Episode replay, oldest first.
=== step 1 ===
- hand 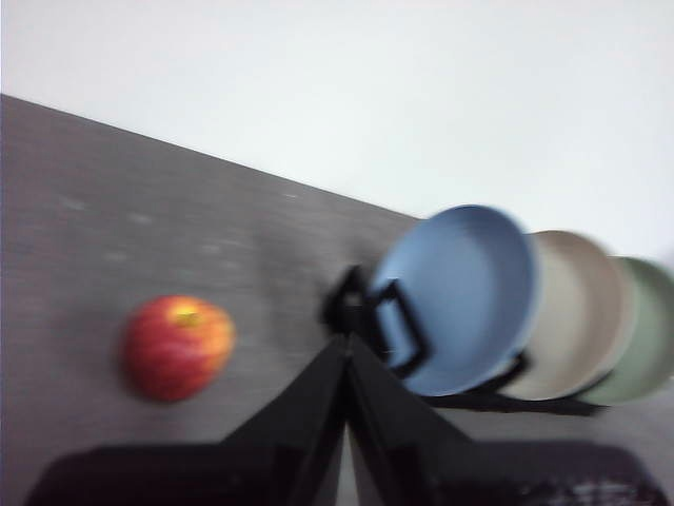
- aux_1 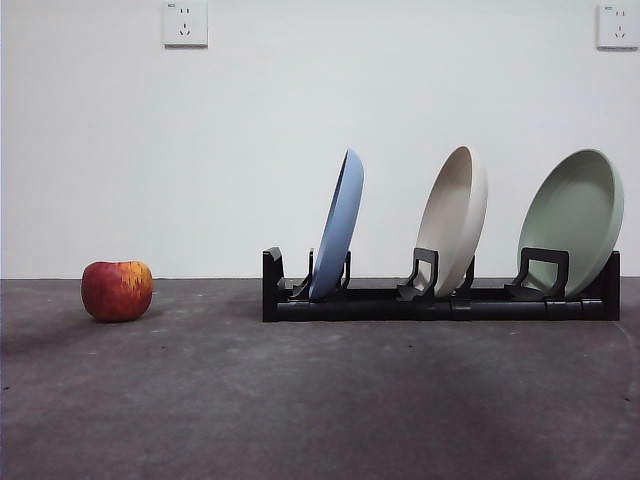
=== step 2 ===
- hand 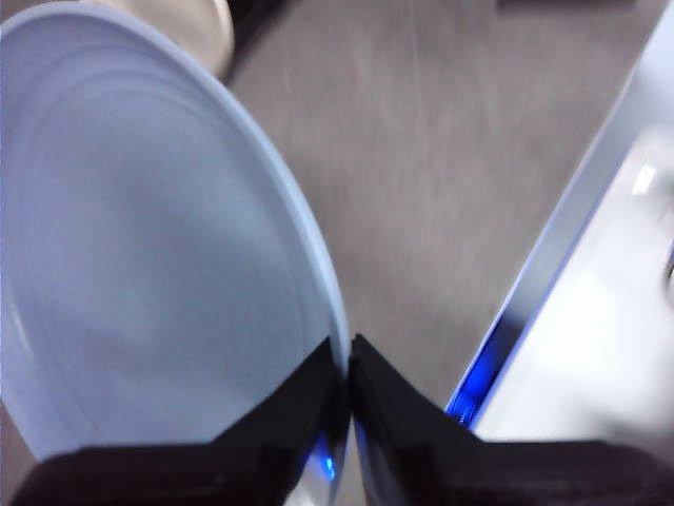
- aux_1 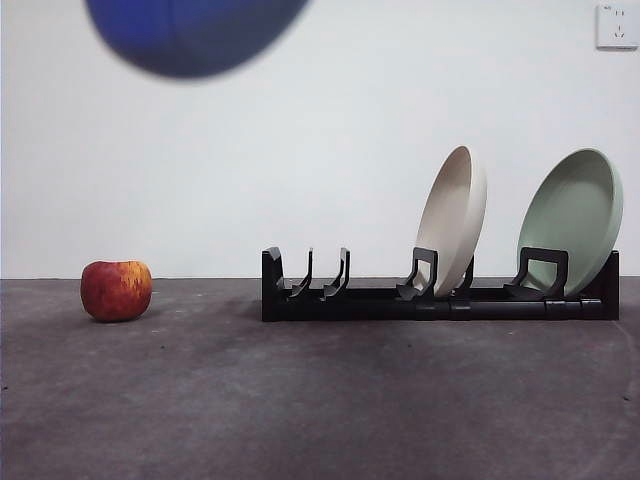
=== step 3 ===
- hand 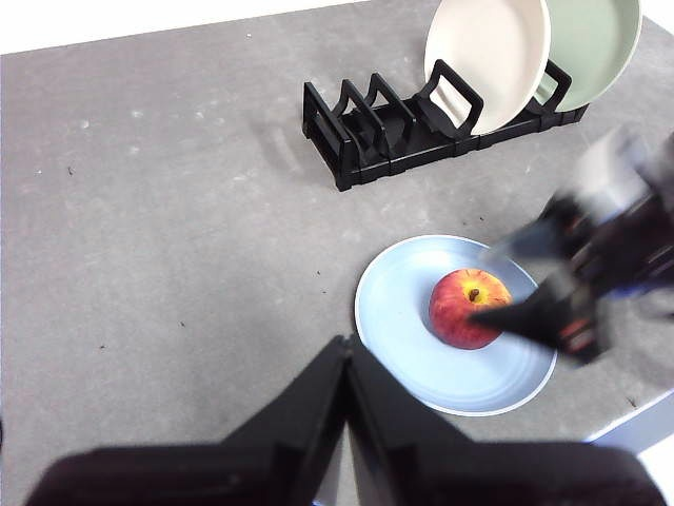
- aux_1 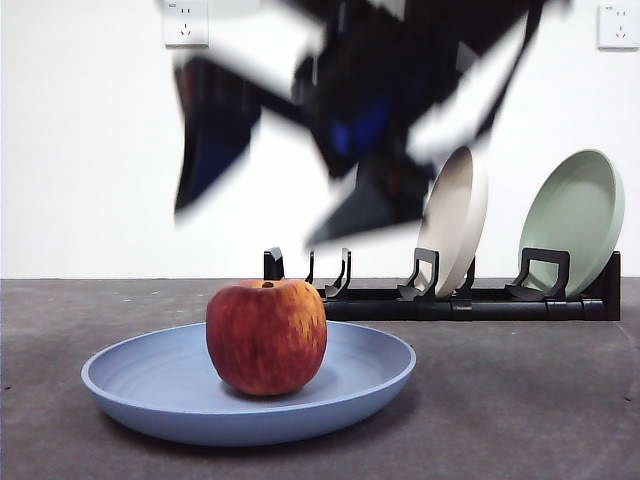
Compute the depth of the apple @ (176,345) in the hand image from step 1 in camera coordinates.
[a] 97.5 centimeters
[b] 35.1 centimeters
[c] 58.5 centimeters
b
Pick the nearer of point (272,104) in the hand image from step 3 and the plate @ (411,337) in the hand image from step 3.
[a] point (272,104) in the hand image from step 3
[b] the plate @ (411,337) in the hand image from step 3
b
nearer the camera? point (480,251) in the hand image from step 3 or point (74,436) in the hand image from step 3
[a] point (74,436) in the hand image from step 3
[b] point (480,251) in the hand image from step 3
a
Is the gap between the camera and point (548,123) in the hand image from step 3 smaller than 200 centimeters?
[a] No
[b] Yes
b
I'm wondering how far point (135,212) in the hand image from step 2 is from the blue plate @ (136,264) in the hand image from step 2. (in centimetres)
2.1 centimeters.
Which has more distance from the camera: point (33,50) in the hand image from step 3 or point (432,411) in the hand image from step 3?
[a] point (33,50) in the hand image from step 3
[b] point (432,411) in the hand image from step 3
a
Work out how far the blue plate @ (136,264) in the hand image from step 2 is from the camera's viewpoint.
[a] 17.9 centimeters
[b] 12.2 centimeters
a
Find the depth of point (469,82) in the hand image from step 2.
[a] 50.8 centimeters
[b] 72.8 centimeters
a
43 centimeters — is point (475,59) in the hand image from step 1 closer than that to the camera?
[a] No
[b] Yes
a
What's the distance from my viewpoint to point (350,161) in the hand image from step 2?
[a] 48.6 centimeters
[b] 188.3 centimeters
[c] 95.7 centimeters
a
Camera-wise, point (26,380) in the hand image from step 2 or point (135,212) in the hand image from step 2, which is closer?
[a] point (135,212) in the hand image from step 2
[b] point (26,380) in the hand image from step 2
a
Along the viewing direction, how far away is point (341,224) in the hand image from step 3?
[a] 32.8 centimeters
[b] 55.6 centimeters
b
